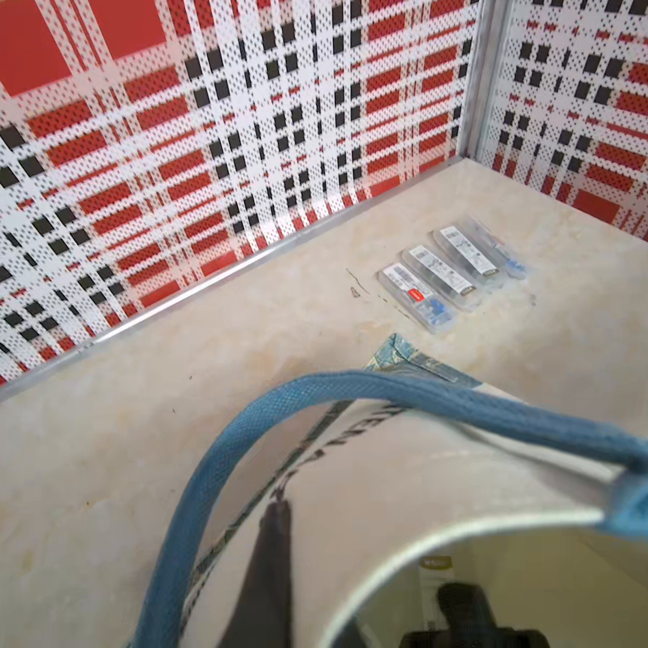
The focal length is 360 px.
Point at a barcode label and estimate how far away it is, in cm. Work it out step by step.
Pixel: (436, 266)
Endpoints: (413, 248), (469, 292)
Size in pixels = sqrt((469 - 413)^2 + (292 - 248)^2) = 71 px
Physical size ≈ 10.7 cm
Distance = focal length * physical size / size in pixels = 360 * 10.7 / 71 = 54.3 cm
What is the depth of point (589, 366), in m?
0.417
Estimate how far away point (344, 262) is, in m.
0.598
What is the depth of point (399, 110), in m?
0.662
